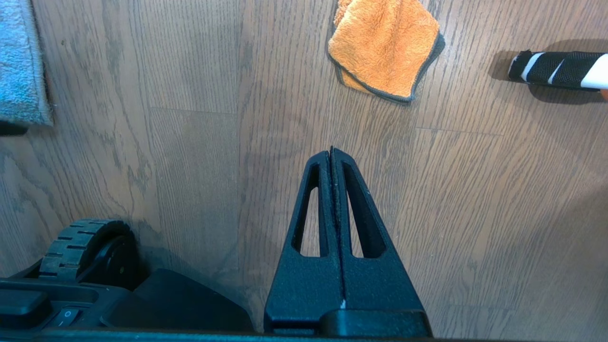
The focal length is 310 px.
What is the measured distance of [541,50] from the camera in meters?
0.394

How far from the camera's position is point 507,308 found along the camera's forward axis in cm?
55.5

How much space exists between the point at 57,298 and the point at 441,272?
1.811ft

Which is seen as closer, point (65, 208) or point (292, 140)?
point (292, 140)

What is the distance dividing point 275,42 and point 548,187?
0.465 m

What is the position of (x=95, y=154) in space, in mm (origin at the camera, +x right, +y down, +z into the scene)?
(-322, -29, 470)

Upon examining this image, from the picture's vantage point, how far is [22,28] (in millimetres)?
400

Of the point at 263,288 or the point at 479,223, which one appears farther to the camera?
the point at 263,288

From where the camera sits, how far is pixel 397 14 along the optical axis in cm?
34.6

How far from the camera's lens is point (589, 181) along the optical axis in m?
0.457

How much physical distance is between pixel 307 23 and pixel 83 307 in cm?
42.5

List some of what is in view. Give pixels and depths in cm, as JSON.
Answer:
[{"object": "cloth", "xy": [385, 48], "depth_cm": 36.7}]

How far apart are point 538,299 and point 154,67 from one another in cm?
74.8

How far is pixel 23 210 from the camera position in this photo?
0.513 meters

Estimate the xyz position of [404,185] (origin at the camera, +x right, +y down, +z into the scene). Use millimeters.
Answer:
(155, 20, 467)

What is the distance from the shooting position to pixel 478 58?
1.311 feet

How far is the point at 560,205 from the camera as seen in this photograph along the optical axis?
47.4 centimetres

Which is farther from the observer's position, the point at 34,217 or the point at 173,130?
the point at 34,217
